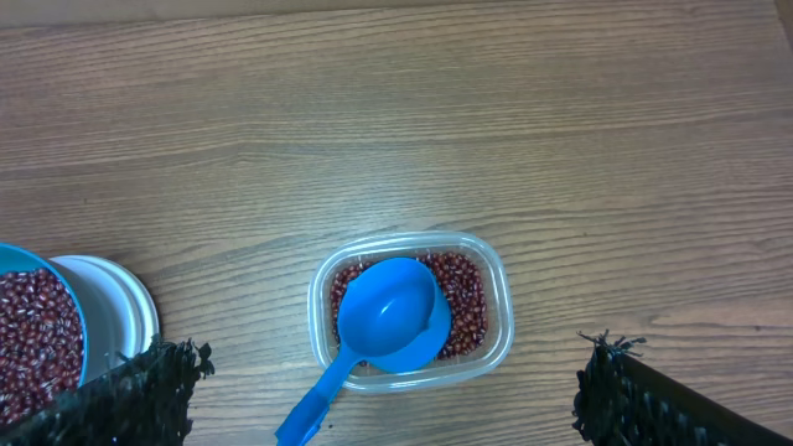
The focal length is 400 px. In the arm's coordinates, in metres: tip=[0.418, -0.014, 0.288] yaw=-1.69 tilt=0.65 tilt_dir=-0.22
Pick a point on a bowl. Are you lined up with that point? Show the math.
Bowl: at (378, 248)
Spot straight below the gripper: (372, 329)
Offset right in the picture ≈ 0.005 m
Offset up in the picture ≈ 0.062 m
Picture right, in the arm's axes = (cos(yaw), sin(yaw)) = (cos(-1.69), sin(-1.69)) = (-0.119, -0.993)
Picture up, in the arm's axes = (-sin(yaw), cos(yaw)) = (0.993, -0.119)
Move = offset right * picture right + offset up * picture up = 0.005 * (-0.119, -0.993) + 0.062 * (0.993, -0.119) = (0.061, -0.012) m
Target = tip + move = (0.418, -0.014) + (0.061, -0.012) = (0.479, -0.026) m
Length of the move = sqrt(0.061^2 + (-0.012)^2) = 0.062 m
Lined up (within 0.02 m)? 0.062 >= 0.02, so no
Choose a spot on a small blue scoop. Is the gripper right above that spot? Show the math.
Small blue scoop: at (394, 315)
Spot straight below the gripper: (372, 329)
Offset right in the picture ≈ 0.015 m
Offset up in the picture ≈ 0.010 m
Picture right, in the arm's axes = (cos(yaw), sin(yaw)) = (cos(-1.69), sin(-1.69)) = (-0.119, -0.993)
Picture up, in the arm's axes = (-sin(yaw), cos(yaw)) = (0.993, -0.119)
Move = offset right * picture right + offset up * picture up = 0.015 * (-0.119, -0.993) + 0.010 * (0.993, -0.119) = (0.008, -0.016) m
Target = tip + move = (0.418, -0.014) + (0.008, -0.016) = (0.426, -0.030) m
Length of the move = sqrt(0.008^2 + (-0.016)^2) = 0.018 m
Lined up (within 0.02 m)? 0.018 < 0.02, so yes
